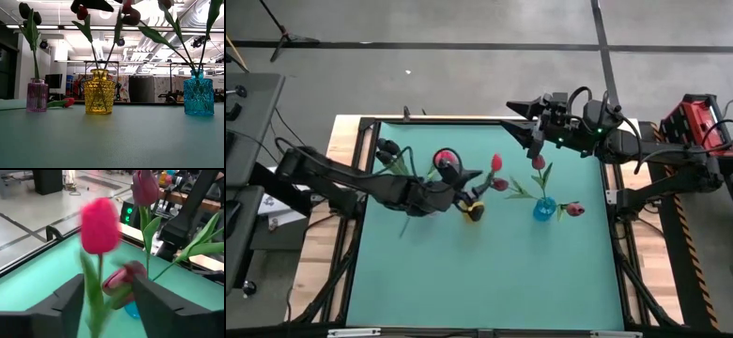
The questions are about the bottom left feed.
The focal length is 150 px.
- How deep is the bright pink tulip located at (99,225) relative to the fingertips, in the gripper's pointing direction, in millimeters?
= 25
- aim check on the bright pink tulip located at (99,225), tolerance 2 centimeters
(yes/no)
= No
